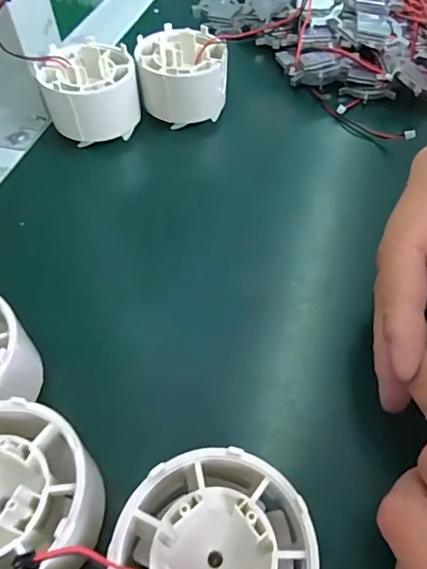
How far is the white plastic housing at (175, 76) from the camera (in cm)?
27.5
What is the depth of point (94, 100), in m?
0.243
